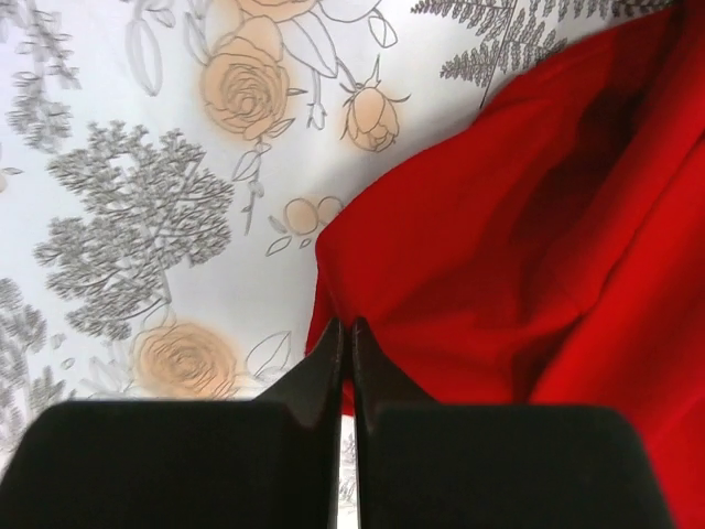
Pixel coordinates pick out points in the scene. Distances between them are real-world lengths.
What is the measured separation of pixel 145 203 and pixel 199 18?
0.060 meters

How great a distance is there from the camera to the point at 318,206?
0.145 m

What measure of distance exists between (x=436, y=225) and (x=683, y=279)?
0.073 meters

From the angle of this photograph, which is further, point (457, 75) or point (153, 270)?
point (153, 270)

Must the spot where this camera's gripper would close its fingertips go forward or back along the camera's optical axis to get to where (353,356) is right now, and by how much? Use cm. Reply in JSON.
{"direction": "back", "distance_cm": 4.1}

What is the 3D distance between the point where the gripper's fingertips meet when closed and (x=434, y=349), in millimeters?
32

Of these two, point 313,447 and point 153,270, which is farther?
point 153,270

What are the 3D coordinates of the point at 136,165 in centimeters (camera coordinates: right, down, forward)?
(-7.0, -3.4, 13.9)

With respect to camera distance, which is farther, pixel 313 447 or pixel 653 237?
pixel 653 237

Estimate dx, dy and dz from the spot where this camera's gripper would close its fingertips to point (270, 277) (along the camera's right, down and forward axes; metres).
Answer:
(-0.028, -0.016, 0.006)

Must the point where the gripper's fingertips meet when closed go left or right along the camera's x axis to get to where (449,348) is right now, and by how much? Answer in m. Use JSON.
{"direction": "right", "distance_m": 0.035}

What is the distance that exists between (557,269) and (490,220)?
2.6cm

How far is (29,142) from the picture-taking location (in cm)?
13.6

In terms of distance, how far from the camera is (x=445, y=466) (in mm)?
31

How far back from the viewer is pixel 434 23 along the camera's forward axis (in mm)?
124

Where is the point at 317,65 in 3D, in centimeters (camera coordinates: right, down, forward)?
(-1.0, -6.1, 12.9)

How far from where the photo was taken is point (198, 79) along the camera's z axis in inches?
5.10

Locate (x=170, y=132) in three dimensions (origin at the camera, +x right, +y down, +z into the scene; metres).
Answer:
(-0.058, -0.043, 0.136)

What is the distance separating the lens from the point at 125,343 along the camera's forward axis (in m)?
0.166

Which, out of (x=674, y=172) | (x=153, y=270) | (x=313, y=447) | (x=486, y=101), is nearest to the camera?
(x=313, y=447)

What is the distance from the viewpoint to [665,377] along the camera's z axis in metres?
0.131

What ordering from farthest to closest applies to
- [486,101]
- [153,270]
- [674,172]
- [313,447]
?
[153,270] → [486,101] → [674,172] → [313,447]

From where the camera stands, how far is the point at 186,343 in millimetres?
166

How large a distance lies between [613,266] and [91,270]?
0.561 ft

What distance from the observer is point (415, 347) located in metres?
0.153

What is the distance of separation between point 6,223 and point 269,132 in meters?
0.097

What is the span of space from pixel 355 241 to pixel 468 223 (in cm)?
3.8
